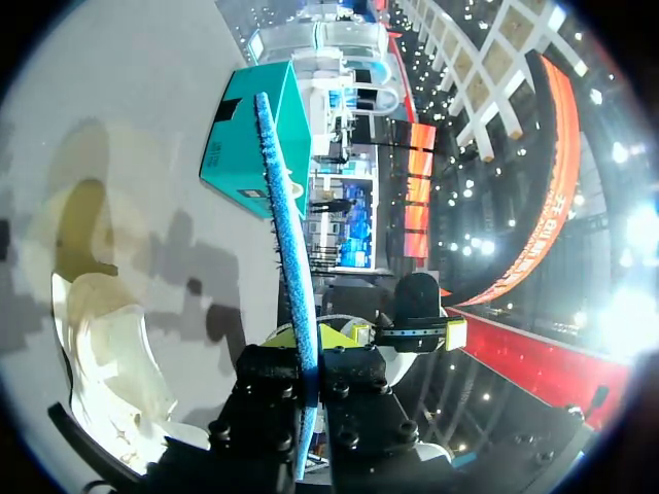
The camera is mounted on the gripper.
What distance separates the spot at <467, 160> from the spot at <489, 201>? Give it in metres. A rough figure will do.
1.5m
need distance the spot at <489, 138> to the spot at <466, 395>
Give it in metres. A rough figure will do.
6.6m
I want to know how far the spot at <466, 395> is from the camera. Give it in metres. A rough figure will do.
3.6m
So how far away from us is the spot at <500, 311> in this picture? Give it in metres. A rough figure will do.
3.6m
is the spot at <489, 138> nearer to camera compared to the spot at <467, 160>
Answer yes or no.
yes
